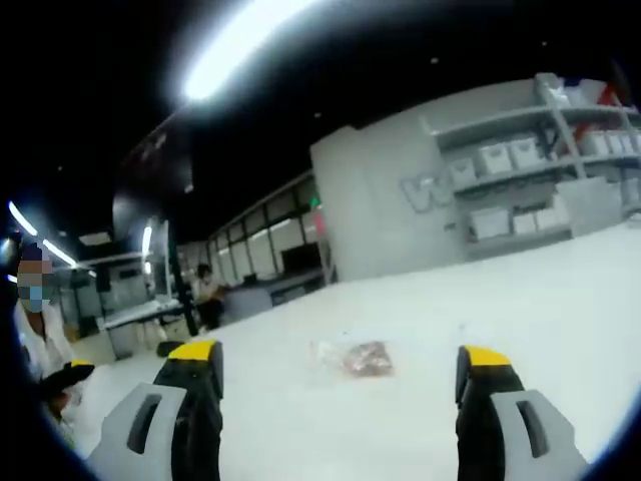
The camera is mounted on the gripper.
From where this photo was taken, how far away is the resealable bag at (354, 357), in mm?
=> 301
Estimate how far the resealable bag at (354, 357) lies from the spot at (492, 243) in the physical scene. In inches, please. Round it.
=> 90
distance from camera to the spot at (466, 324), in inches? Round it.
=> 12
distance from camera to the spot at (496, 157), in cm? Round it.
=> 150
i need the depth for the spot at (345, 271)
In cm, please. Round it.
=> 332
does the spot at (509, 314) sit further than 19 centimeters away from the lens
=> yes
